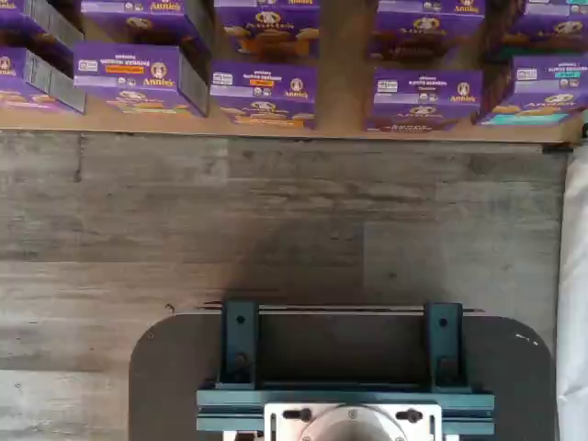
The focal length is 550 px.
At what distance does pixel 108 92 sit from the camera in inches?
29.97

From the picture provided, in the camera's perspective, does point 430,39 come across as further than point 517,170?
No

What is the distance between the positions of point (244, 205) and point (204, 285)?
16.3 cm

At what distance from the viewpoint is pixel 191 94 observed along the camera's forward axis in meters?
0.810

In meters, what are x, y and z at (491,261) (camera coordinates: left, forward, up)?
(-0.338, 0.988, -0.055)

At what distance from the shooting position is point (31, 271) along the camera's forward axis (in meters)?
1.022

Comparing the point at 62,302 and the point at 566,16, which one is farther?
the point at 62,302

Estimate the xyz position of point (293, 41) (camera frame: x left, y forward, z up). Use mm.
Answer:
(13, 850, 288)

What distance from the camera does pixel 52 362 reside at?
1020mm

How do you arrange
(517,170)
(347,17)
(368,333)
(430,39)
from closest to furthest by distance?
1. (368,333)
2. (430,39)
3. (347,17)
4. (517,170)

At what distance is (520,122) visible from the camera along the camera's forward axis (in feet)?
2.898

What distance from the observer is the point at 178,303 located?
1012 millimetres

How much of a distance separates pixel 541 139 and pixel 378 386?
1.780 feet

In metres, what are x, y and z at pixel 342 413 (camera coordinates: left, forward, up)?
(-0.043, 0.589, -0.194)

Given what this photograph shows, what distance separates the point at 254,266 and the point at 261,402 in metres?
0.419

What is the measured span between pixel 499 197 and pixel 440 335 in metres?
0.437

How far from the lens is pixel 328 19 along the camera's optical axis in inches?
36.14

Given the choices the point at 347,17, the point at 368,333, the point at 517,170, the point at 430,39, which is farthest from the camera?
the point at 517,170

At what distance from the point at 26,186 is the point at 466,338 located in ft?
2.665

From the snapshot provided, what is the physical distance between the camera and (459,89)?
0.717 m

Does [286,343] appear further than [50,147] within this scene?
No

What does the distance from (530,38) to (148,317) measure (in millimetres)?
776

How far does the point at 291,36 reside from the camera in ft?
2.717
